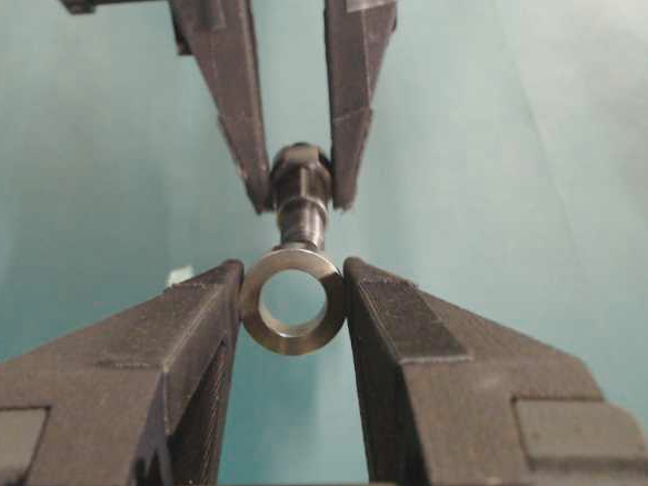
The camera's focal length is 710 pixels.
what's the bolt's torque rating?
can't tell from a photo

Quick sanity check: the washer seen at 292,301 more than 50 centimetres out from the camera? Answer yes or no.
no

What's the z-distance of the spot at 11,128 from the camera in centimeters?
31.1 centimetres

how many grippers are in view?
two

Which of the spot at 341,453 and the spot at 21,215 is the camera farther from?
the spot at 21,215

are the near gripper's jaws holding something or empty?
holding a metal ring

